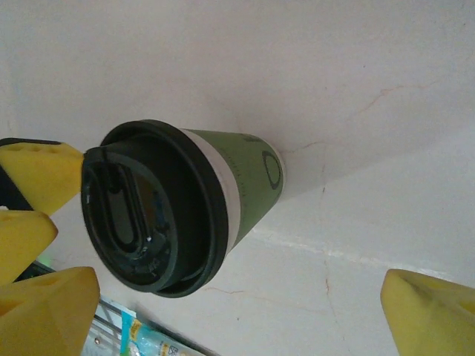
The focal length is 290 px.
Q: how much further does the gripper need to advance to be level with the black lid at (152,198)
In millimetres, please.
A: 35
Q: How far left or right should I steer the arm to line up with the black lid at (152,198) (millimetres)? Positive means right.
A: -36
